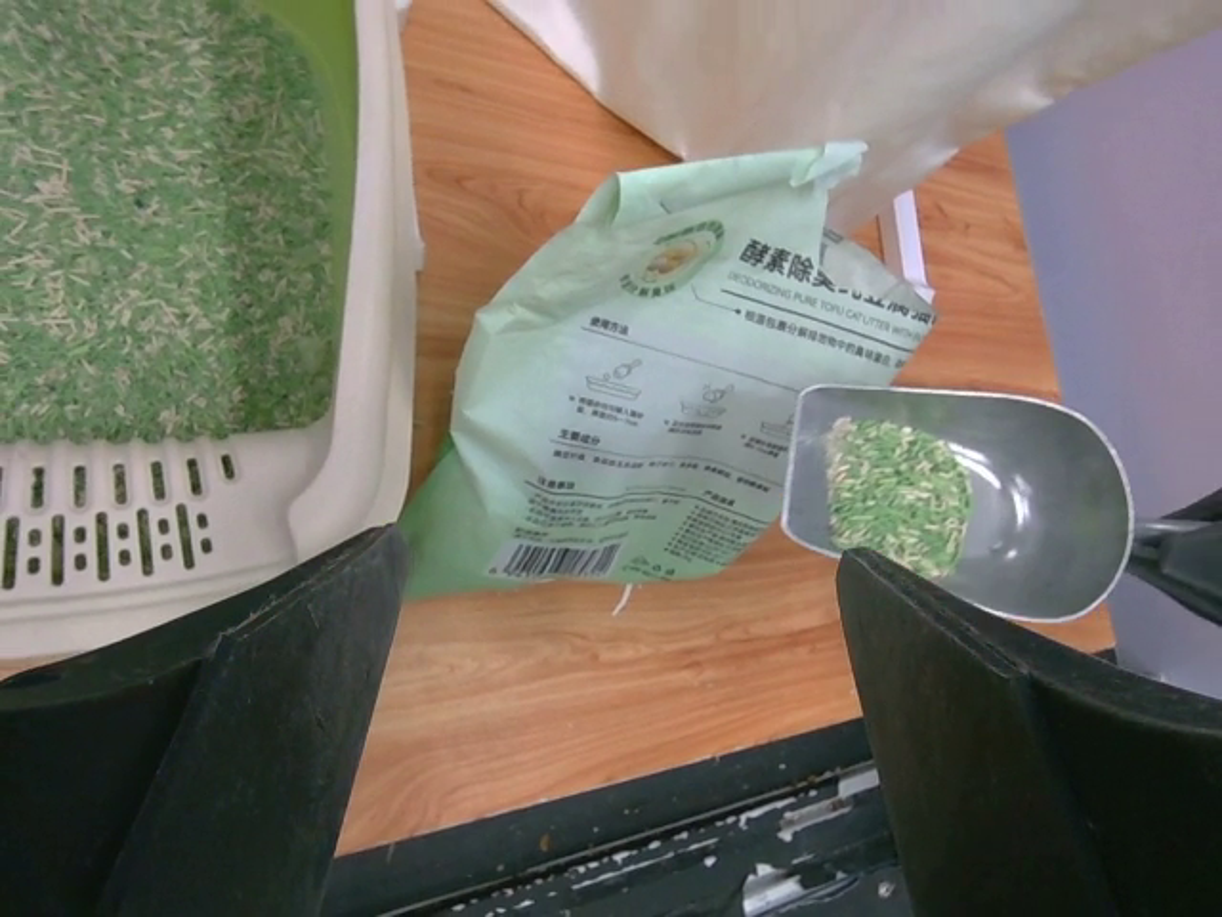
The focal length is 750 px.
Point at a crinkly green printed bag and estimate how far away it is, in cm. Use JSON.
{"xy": [638, 363], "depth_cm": 33.1}
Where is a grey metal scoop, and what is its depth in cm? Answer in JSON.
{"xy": [1051, 526], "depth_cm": 28.3}
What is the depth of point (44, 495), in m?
0.26
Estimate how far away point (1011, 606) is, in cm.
27.0
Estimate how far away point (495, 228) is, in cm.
47.4
